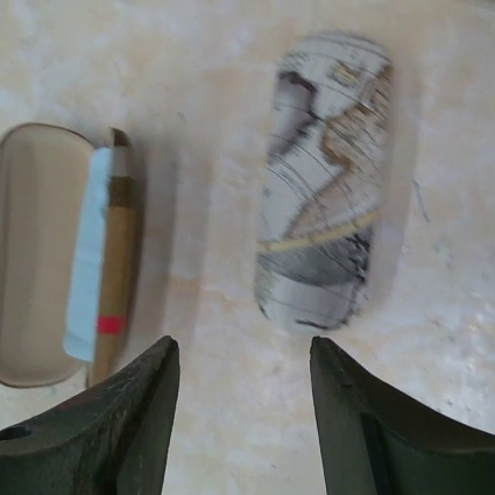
Distance from the fingertips to the light blue cloth at x=91, y=232: 178 mm.
In the gripper's forward direction, the gap from the tips to the grey map-patterned case at x=332, y=93 measures 137 mm.
The left/right displacement of the grey map-patterned case at x=332, y=93 relative to the tool tip is 41 mm right.
